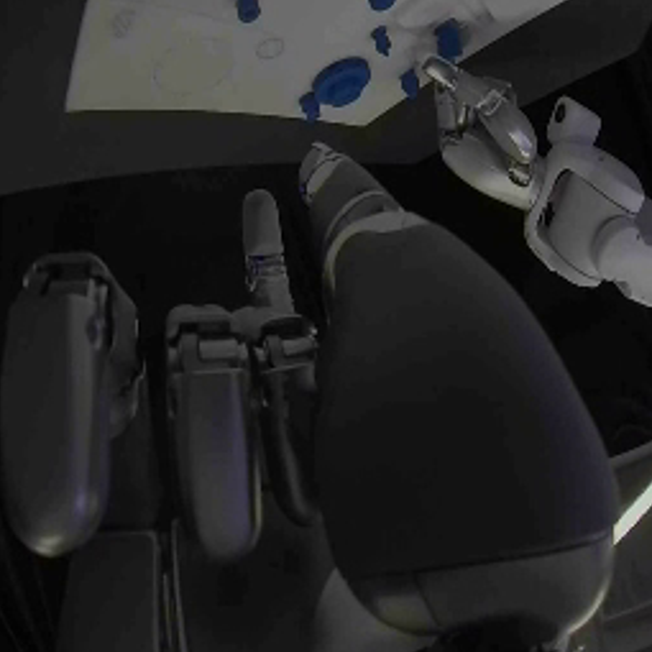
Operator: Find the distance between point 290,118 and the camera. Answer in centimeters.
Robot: around 37.7 centimeters
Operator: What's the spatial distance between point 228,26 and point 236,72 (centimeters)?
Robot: around 5.5 centimeters
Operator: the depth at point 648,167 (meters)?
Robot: around 0.817 meters
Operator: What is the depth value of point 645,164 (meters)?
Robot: around 0.819 meters
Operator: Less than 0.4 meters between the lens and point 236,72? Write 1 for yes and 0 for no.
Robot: 1
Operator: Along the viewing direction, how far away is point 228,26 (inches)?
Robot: around 7.7 inches
